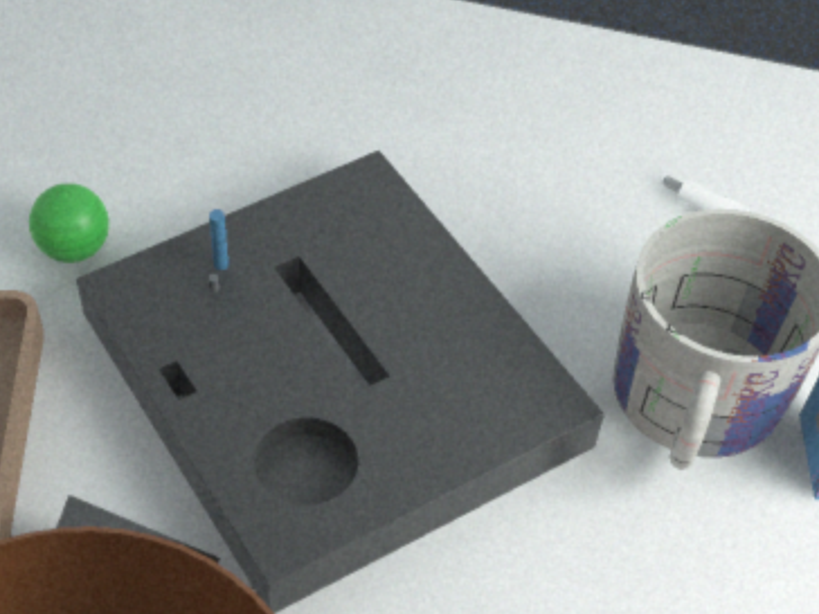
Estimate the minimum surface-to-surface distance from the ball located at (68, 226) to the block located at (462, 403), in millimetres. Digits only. 21
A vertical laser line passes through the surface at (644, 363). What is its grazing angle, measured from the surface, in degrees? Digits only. 2
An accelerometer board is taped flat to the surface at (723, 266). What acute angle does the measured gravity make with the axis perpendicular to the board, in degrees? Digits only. 88
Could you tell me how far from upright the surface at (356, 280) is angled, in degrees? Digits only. 90
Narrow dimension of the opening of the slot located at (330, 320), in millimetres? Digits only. 14
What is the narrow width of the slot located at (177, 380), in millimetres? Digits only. 10
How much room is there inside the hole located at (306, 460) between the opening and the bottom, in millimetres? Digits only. 14
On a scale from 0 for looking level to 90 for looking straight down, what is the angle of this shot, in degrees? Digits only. 51
